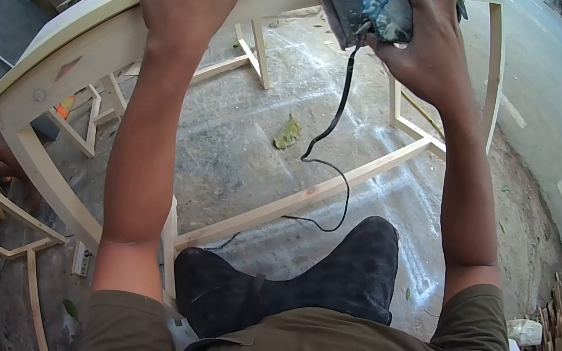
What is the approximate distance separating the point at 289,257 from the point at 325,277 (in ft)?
1.02

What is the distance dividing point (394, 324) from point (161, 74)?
3.410 feet

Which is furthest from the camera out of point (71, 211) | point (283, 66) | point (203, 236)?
point (283, 66)

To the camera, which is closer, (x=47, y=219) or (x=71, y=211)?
(x=71, y=211)

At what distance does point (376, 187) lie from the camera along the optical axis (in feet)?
3.41

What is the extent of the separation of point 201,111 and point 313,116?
59.2cm

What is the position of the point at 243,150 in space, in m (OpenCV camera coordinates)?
(-0.167, -0.111, 1.150)

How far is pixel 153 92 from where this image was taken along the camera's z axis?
0.21m

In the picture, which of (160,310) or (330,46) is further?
(330,46)

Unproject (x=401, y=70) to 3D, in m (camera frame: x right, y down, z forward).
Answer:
(0.122, -0.102, 0.220)

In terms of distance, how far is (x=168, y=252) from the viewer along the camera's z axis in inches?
29.81

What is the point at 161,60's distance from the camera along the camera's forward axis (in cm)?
20.4

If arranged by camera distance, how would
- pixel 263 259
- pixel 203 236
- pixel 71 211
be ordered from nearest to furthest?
pixel 71 211, pixel 203 236, pixel 263 259

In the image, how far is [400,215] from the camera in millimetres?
967

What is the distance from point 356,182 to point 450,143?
71.3 cm

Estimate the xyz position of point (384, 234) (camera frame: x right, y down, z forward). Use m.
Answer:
(0.297, 0.170, 0.679)

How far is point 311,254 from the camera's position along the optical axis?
0.93m

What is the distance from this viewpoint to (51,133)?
124.8 centimetres

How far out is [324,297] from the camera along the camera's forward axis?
57.1 cm

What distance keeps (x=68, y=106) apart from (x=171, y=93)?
1.93 metres

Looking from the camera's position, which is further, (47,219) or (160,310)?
(47,219)

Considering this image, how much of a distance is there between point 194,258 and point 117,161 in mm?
520

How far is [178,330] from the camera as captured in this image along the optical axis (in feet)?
2.60
